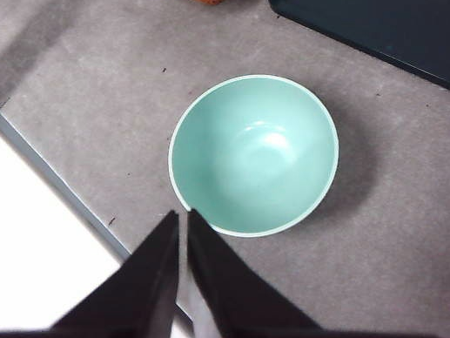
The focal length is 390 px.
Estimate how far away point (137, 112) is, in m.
0.395
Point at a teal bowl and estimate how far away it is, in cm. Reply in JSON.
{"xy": [254, 149], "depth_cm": 33.0}
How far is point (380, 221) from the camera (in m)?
0.278
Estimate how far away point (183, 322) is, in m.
0.304
